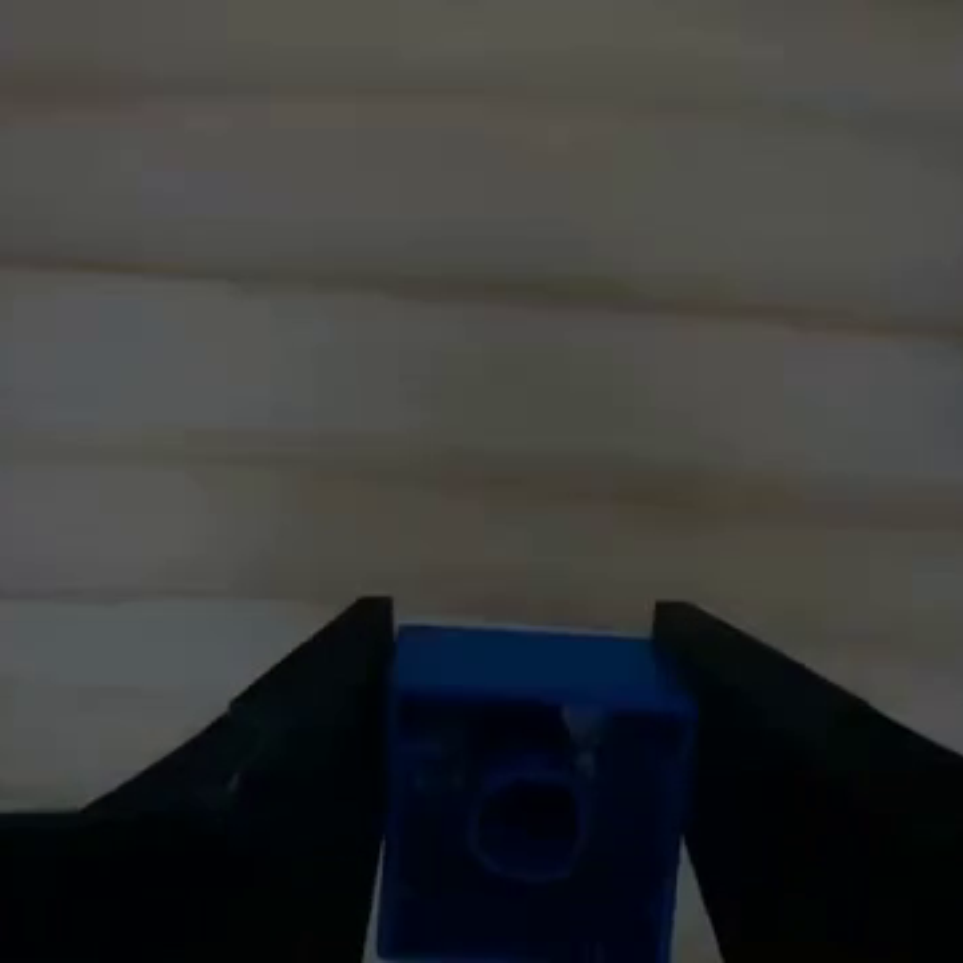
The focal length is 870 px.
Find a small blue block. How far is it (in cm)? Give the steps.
Pixel: (539, 771)
Endpoints: (388, 792), (689, 808)
Apparent size = √((689 − 388)² + (808 − 792)²) = 301 px
Actual size ≈ 2.8 cm
Depth = focal length × actual size / apparent size = 870 × 2.8 / 301 = 8.1 cm
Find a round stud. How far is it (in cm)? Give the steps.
Pixel: (520, 835)
Endpoints: (469, 821), (584, 821)
Apparent size = 584 − 469 = 115 px
Actual size ≈ 1.1 cm
Depth = focal length × actual size / apparent size = 870 × 1.1 / 115 = 8.3 cm
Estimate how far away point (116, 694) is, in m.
0.15
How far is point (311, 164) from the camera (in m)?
0.13
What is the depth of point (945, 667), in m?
0.13
